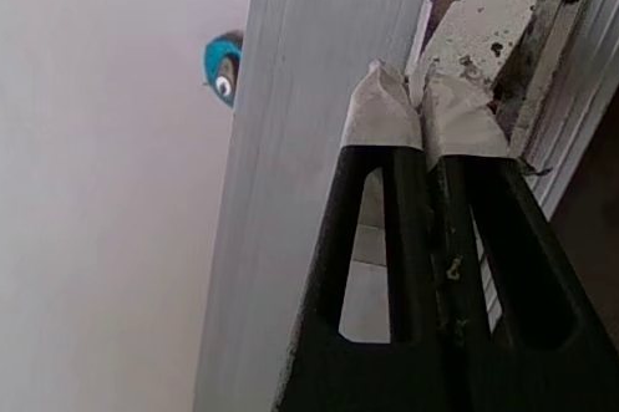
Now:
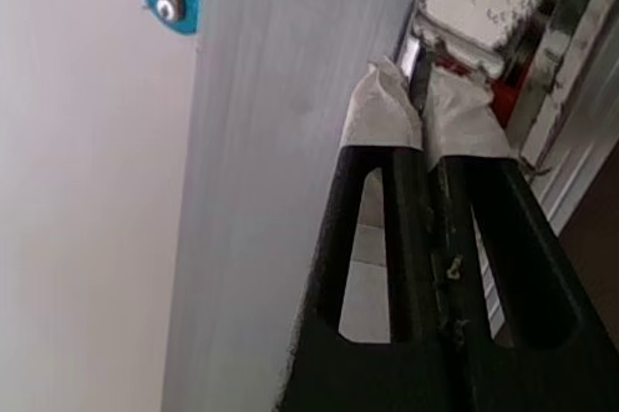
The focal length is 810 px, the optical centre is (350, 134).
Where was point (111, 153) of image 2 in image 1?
[163, 219]
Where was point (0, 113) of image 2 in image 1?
[66, 177]
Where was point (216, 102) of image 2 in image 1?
[246, 159]
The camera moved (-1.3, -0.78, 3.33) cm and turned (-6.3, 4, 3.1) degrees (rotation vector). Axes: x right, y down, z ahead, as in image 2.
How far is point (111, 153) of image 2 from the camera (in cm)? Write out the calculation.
Same point in image 1: (163, 219)
Lens distortion: small
Without the rotation = (163, 219) rotated by (6.3, -4, -3.1) degrees = (106, 142)
Disparity in y = 142 - 153 = -11 px
Pixels from centre = 142 - 134 = 8 px
Depth = (focal length * move down - pixels from centre * move ahead) / disparity = (810 * (-0.78) - 8 * 3.33) / (-11) = (-631.8 - 26.64) / (-11) = -658.44 / (-11) = 59.9 cm
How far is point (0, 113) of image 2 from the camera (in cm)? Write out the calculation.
Same point in image 1: (66, 177)
Lens distortion: small
Without the rotation = (66, 177) rotated by (6.3, -4, -3.1) degrees = (1, 105)
Disparity in y = 105 - 113 = -8 px, too small to triangulate
Depth by eye ≈ 66.1 cm
